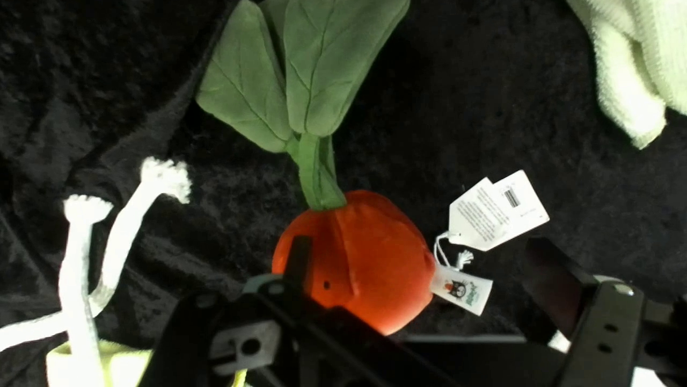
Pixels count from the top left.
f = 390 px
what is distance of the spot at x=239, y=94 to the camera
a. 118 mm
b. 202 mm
b.
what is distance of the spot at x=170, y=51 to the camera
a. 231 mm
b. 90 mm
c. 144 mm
a.
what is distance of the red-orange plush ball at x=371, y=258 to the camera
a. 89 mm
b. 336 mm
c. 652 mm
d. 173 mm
d.
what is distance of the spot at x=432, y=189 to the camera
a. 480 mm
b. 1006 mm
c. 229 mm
c.
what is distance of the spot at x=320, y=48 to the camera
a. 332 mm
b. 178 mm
b.
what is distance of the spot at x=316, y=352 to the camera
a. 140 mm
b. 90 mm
b.
